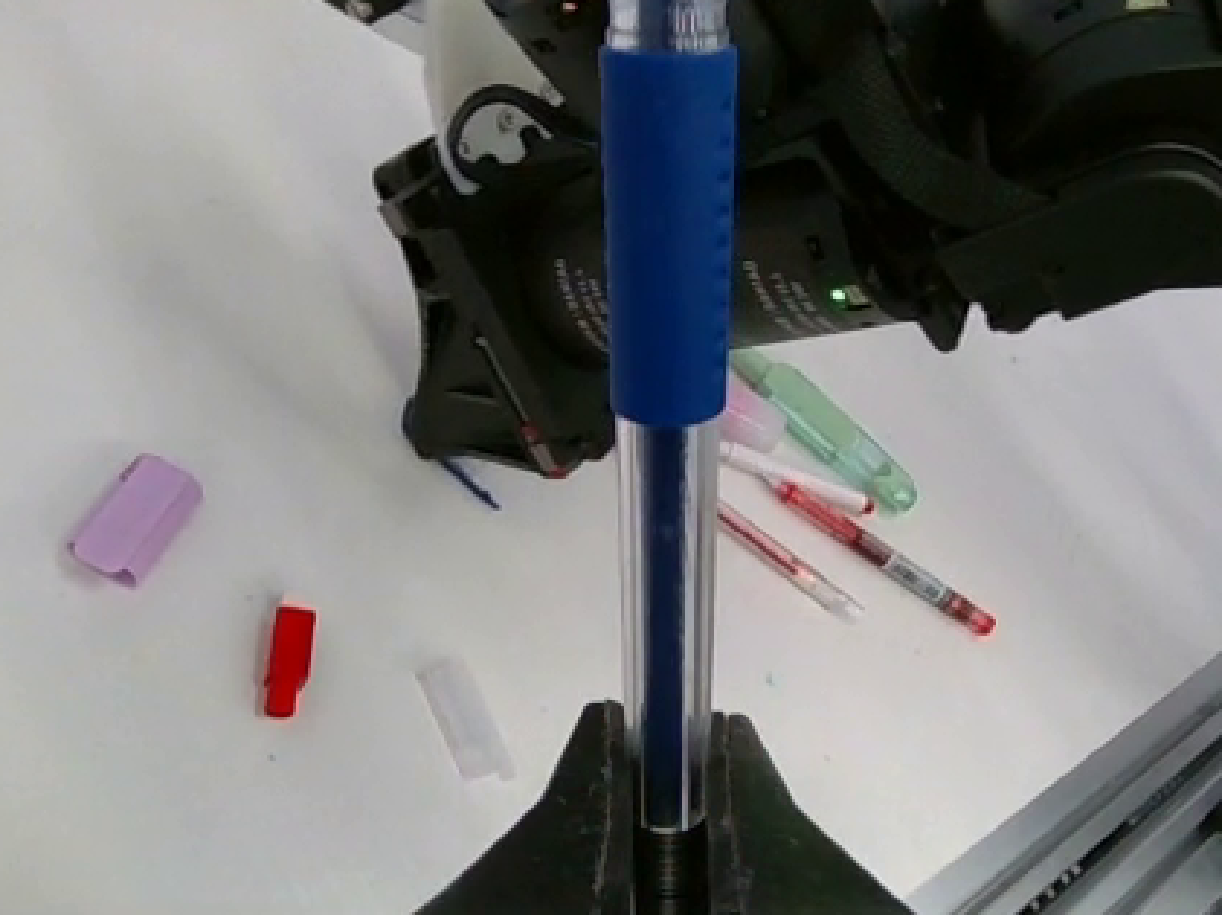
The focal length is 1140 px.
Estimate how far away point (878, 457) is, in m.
0.51
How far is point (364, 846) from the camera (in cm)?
34.4
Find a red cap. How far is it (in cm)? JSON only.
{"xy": [285, 657], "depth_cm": 34.6}
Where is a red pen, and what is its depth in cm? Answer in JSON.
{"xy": [895, 567], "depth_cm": 48.8}
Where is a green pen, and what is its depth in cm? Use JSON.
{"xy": [834, 442], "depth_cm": 49.7}
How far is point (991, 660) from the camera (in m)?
0.50
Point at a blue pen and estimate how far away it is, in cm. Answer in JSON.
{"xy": [663, 463], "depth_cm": 9.7}
